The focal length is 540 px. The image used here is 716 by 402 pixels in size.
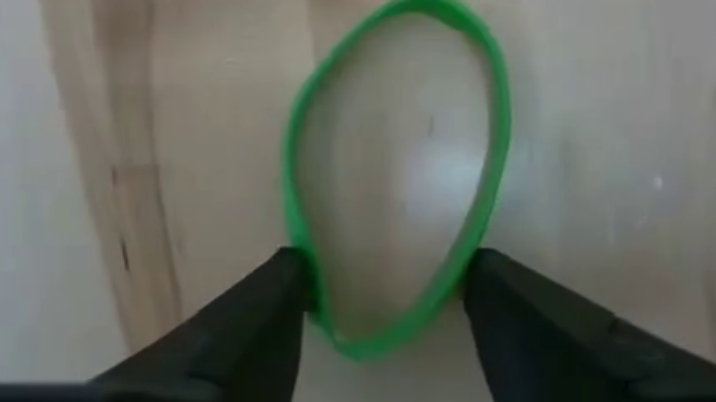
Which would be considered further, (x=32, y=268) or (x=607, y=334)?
(x=32, y=268)

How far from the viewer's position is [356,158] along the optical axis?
0.091 metres

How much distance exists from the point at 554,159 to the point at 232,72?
56 mm

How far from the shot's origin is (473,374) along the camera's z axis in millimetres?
95

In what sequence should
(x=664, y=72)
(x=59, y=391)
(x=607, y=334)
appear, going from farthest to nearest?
(x=664, y=72)
(x=607, y=334)
(x=59, y=391)

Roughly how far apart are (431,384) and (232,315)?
3.9 cm

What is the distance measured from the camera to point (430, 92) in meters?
0.091

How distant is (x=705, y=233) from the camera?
93 millimetres

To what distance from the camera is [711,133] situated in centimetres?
9.2

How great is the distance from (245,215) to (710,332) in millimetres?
81

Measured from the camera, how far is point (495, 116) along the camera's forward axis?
92 millimetres

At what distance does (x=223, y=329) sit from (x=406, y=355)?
0.037m

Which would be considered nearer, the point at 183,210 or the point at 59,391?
the point at 59,391

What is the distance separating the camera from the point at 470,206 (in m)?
0.093

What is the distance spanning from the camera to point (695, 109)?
91 mm

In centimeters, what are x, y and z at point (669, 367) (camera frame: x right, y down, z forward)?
(3.5, 1.9, 6.3)

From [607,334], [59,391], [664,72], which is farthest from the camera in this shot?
[664,72]

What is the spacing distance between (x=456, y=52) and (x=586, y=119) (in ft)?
0.080

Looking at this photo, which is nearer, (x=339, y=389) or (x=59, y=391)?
(x=59, y=391)

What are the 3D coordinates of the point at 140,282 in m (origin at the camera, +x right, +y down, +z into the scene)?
(-0.038, 0.014, 0.093)

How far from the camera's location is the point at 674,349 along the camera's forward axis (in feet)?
0.222

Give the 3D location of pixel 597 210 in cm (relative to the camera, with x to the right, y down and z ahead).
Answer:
(4.0, 0.1, 9.2)
